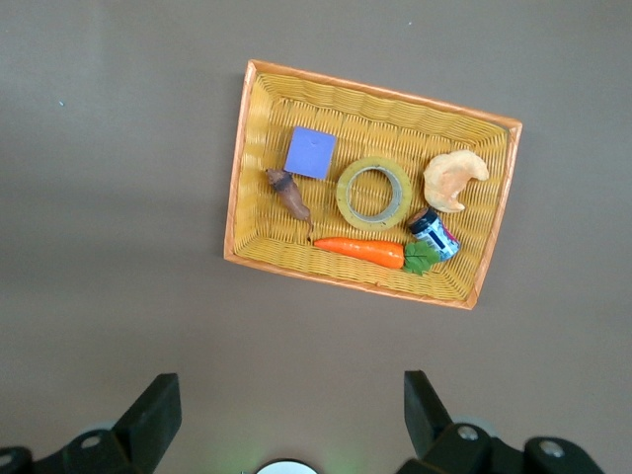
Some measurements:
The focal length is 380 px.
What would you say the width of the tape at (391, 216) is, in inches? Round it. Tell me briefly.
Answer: The true width of the tape at (391, 216) is 4 in.
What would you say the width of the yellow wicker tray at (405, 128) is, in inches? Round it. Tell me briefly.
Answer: The true width of the yellow wicker tray at (405, 128) is 15 in.
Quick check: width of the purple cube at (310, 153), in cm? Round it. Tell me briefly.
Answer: A grasp on the purple cube at (310, 153) requires a jaw opening of about 6 cm.
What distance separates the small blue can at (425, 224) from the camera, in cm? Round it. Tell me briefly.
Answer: The distance between the lens and the small blue can at (425, 224) is 58 cm.
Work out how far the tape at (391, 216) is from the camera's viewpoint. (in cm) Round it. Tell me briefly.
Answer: The tape at (391, 216) appears at a camera distance of 57 cm.
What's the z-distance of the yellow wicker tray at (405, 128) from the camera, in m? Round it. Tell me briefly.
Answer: Measured from the camera, the yellow wicker tray at (405, 128) is 0.59 m away.
